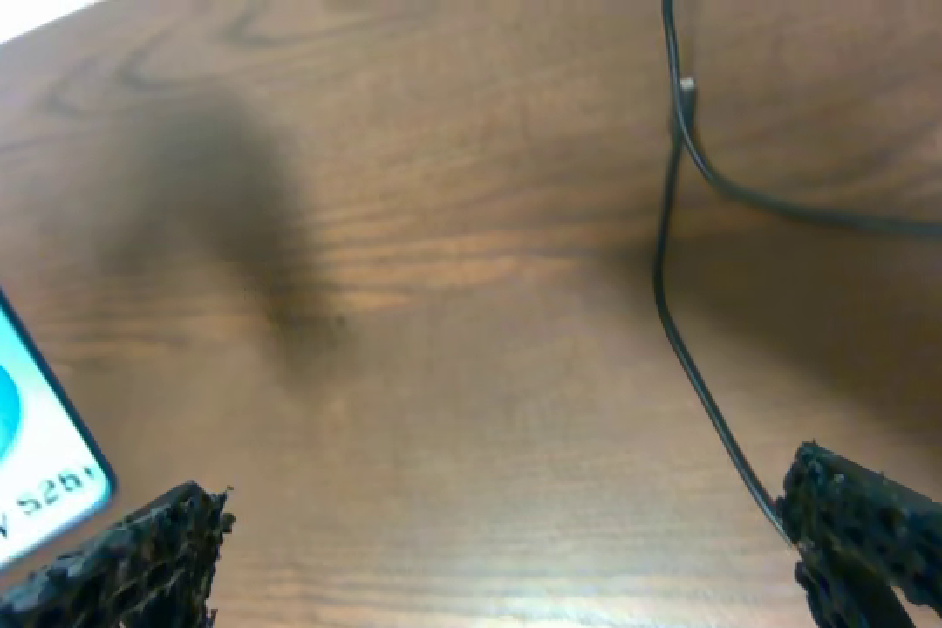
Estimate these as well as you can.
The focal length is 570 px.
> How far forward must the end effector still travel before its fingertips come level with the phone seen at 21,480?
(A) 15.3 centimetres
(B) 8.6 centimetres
B
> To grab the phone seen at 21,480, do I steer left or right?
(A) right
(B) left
B
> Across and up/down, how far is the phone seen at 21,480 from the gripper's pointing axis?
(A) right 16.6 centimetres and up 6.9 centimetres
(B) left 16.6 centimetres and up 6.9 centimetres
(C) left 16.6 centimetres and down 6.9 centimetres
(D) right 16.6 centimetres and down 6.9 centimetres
C
